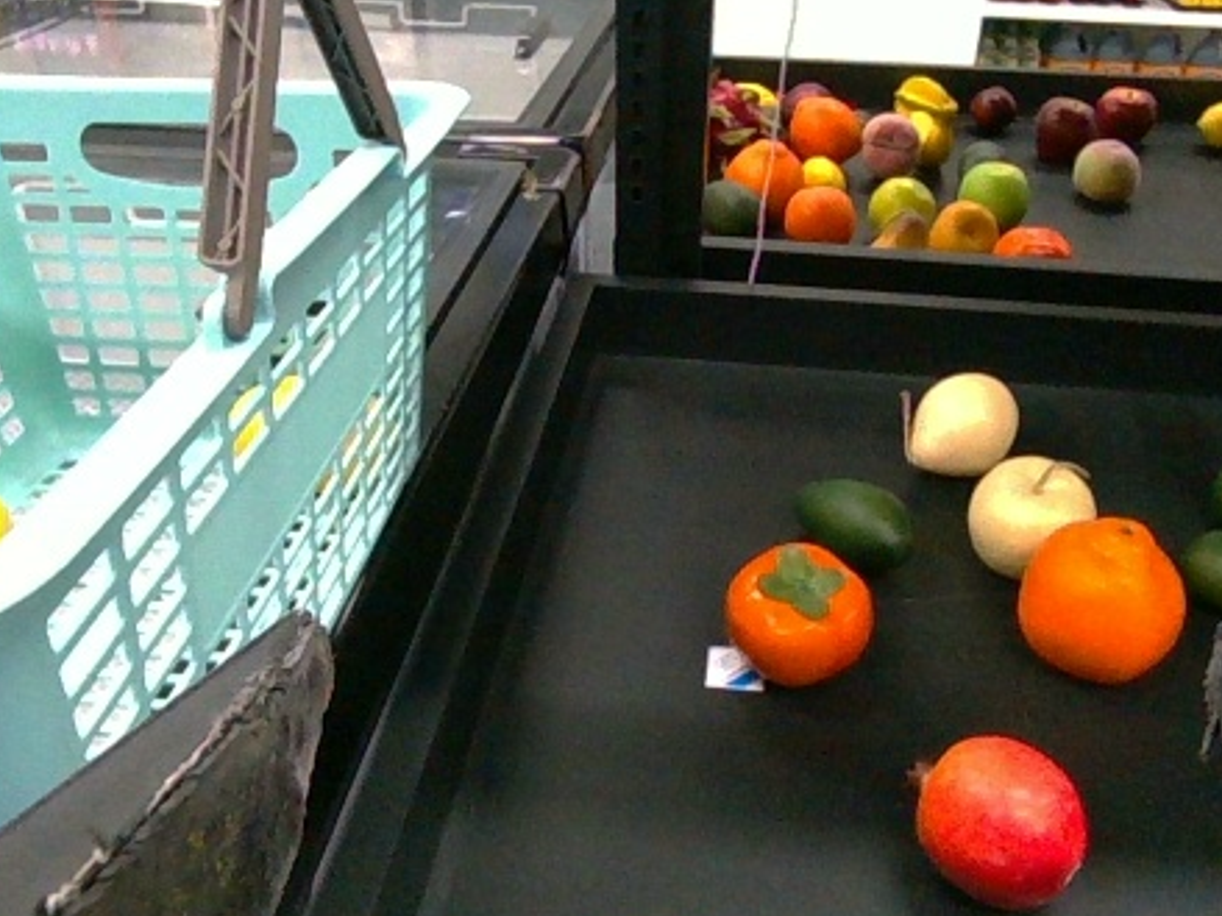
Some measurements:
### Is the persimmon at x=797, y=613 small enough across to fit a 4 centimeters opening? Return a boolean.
false

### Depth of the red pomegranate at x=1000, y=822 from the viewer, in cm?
51.3 centimeters, roughly.

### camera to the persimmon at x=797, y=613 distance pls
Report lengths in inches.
Approximately 25.1 inches.

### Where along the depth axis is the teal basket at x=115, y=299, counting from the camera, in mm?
The teal basket at x=115, y=299 sits about 552 millimeters away.

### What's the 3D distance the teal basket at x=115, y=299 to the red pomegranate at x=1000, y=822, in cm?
They're about 49.8 centimeters apart.

